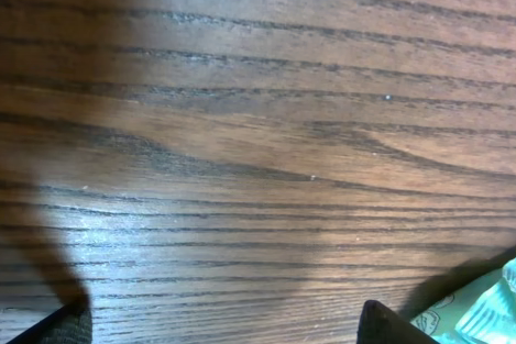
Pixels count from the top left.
how far to strafe and how far to raise or lower to aim at the green packet seen at (x=493, y=322)
In metres, please.
Answer:
right: 0.110 / down: 0.036
Along the gripper's pointing direction, how far is the fingertip plane from the green packet seen at (x=493, y=322)? In metres, please. Leave out the unit.
Answer:
0.033
